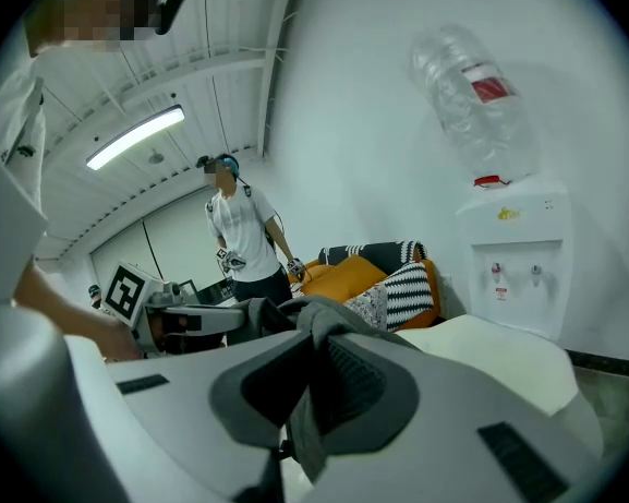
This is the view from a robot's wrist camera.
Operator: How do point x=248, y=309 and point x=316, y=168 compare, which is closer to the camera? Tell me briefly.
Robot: Going with point x=248, y=309.
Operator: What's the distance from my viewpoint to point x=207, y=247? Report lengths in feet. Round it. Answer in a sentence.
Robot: The camera is 9 ft from point x=207, y=247.
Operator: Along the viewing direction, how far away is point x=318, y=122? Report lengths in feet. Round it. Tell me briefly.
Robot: Maybe 4 ft.
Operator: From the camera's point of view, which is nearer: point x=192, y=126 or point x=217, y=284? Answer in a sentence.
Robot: Point x=192, y=126 is nearer.
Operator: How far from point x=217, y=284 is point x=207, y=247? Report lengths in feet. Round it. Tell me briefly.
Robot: approx 2 ft
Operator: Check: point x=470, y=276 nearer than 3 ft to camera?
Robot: Yes
